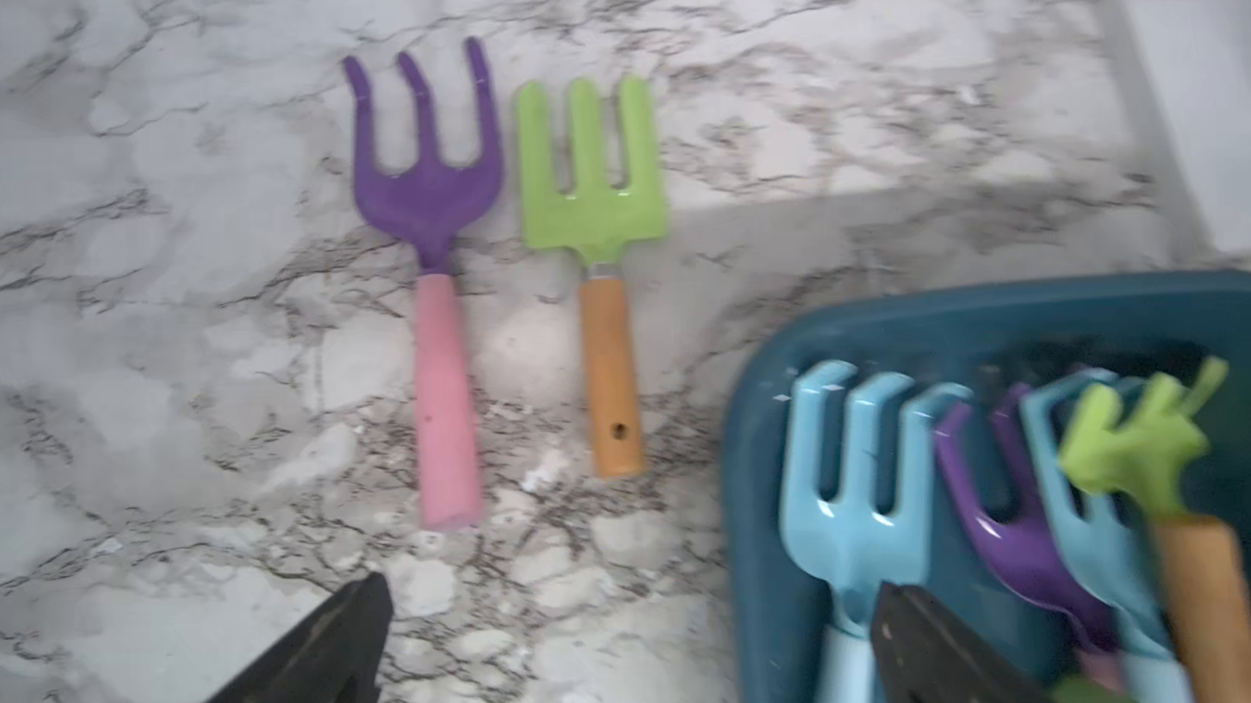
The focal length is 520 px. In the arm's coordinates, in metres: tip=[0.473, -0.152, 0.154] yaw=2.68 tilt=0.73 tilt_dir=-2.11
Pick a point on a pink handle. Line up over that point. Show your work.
Pink handle: at (445, 409)
Going straight down, the gripper lands at: (606, 517)
Error right in the image: about -0.067 m
Error up in the image: about 0.043 m
Image right, in the arm's axes = (cos(yaw), sin(yaw)) = (cos(2.68), sin(2.68)) = (-0.895, 0.445)
Image up, in the arm's axes = (-sin(yaw), cos(yaw)) = (-0.445, -0.895)
Move = error right * image right + error up * image up = -0.067 * (-0.895, 0.445) + 0.043 * (-0.445, -0.895) = (0.041, -0.068) m
Target = tip + move = (0.473, -0.152) + (0.041, -0.068) = (0.514, -0.220) m
Length of the move = sqrt(0.041^2 + (-0.068)^2) = 0.079 m
Lined up to begin with (within 0.02 m)? 0.079 >= 0.02, so no
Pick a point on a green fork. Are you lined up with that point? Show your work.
Green fork: at (591, 180)
Going straight down, the gripper lands at: (606, 517)
Error right in the image: about -0.010 m
Error up in the image: about 0.149 m
Image right, in the arm's axes = (cos(yaw), sin(yaw)) = (cos(2.68), sin(2.68)) = (-0.895, 0.445)
Image up, in the arm's axes = (-sin(yaw), cos(yaw)) = (-0.445, -0.895)
Move = error right * image right + error up * image up = -0.010 * (-0.895, 0.445) + 0.149 * (-0.445, -0.895) = (-0.057, -0.138) m
Target = tip + move = (0.473, -0.152) + (-0.057, -0.138) = (0.416, -0.290) m
Length of the move = sqrt((-0.057)^2 + (-0.138)^2) = 0.149 m
Lined up (within 0.02 m)? 0.149 >= 0.02, so no
